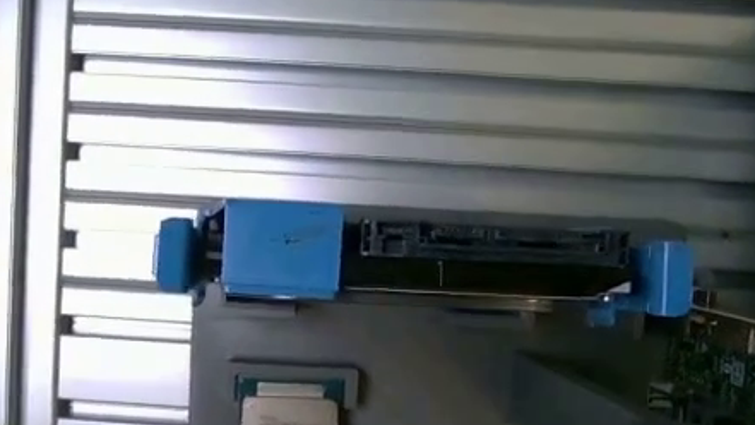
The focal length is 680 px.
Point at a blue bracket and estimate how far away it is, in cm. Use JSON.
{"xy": [659, 261], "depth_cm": 14.0}
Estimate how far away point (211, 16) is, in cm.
29.9
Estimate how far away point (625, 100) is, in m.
0.297
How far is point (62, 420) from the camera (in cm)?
31.2
